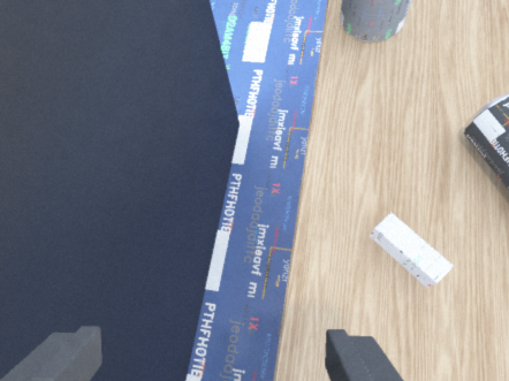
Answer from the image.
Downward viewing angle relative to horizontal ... 67 degrees
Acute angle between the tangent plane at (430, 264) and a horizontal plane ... 0 degrees
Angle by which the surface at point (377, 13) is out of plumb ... 0 degrees
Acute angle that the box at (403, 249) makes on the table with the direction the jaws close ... 47 degrees
